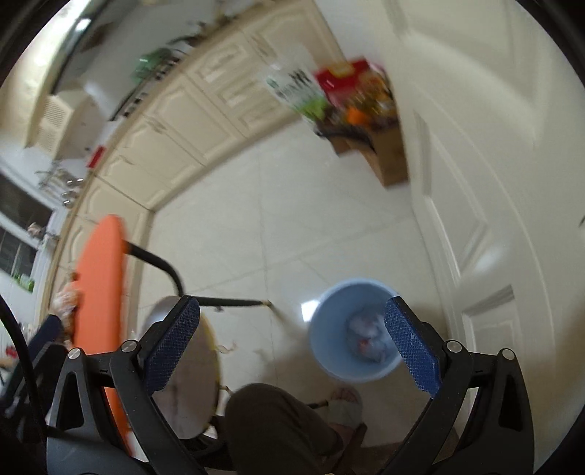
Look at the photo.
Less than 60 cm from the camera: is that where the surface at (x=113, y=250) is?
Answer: yes
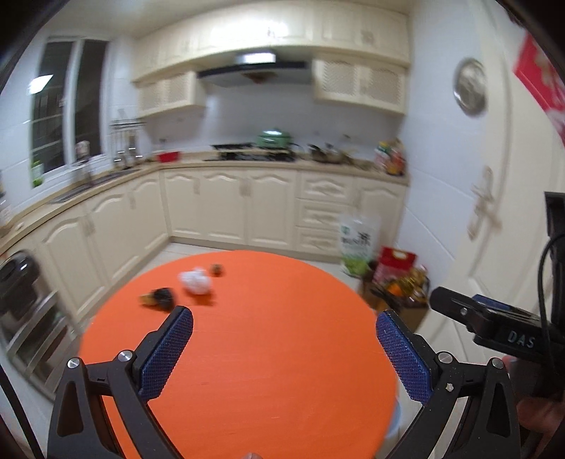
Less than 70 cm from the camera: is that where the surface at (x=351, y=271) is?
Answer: no
